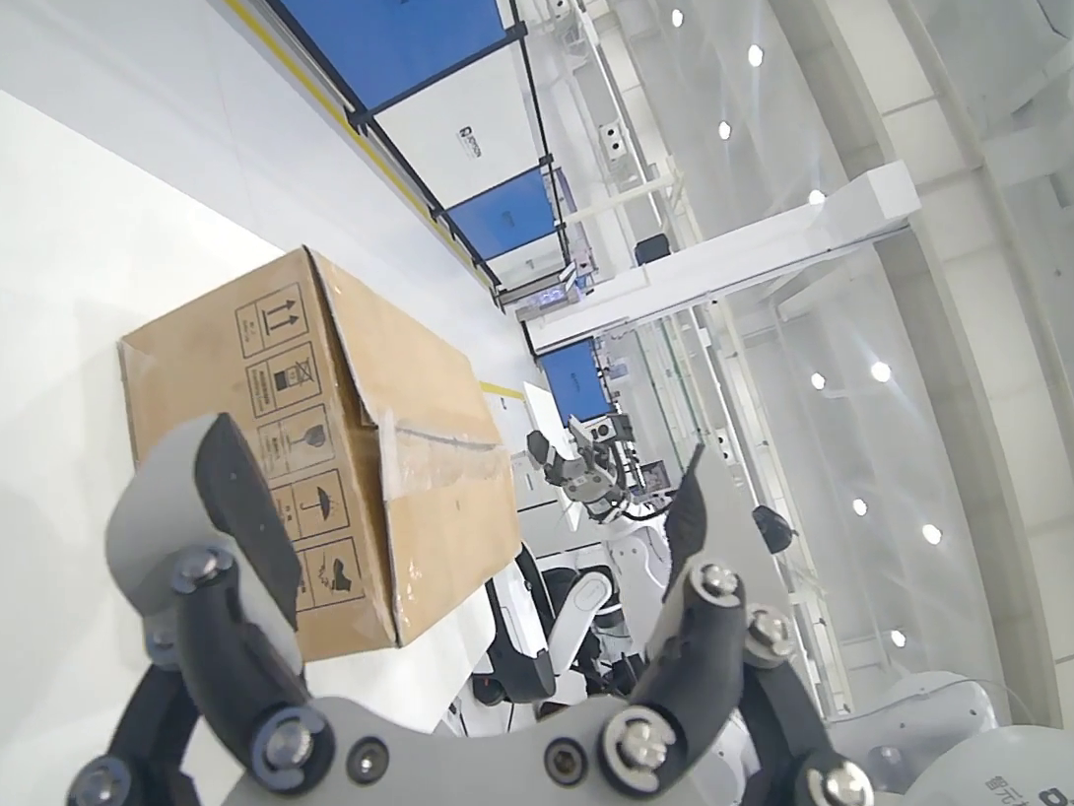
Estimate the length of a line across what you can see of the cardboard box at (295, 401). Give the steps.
Real size ≈ 27.2 cm
Endpoints: (204, 295), (463, 599)
Size in pixels = sqrt((463 - 204)^2 + (599 - 295)^2) = 399 px
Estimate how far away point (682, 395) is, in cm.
672.6
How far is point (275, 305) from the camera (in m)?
0.281
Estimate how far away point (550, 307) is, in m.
6.440
